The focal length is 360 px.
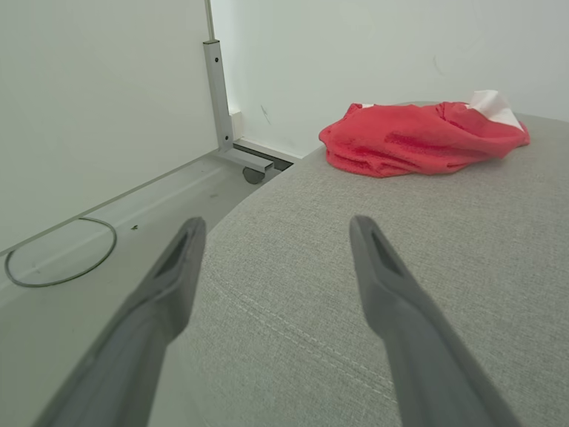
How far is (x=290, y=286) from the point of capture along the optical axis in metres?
0.282

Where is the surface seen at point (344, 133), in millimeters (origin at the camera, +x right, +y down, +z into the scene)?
(64, -85, 385)

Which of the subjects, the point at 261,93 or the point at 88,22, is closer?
the point at 88,22

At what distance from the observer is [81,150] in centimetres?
73.5

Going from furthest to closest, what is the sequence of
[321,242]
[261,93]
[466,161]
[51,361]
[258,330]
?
[261,93] → [51,361] → [466,161] → [321,242] → [258,330]

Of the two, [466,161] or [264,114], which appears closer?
[466,161]

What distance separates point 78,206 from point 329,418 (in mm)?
732

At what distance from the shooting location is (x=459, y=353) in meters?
0.068

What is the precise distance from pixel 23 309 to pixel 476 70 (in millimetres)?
972

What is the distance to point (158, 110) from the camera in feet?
2.779

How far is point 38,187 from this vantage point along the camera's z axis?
2.262 feet

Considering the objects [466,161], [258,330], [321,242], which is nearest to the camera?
[258,330]

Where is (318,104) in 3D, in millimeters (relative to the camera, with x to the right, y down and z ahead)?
(85, -274, 898)

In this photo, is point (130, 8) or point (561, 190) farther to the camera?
point (130, 8)

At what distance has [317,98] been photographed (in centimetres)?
89.2

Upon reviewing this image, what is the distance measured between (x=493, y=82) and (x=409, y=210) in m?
0.493

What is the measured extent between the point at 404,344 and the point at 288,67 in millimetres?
916

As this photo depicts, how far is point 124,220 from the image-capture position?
913mm

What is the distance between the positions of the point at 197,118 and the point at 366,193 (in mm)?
712

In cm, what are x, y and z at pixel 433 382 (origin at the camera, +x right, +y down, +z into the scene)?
(2.8, 3.1, 6.6)

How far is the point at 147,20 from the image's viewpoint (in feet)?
2.478

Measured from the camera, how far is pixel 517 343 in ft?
0.726

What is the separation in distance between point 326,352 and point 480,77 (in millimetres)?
643
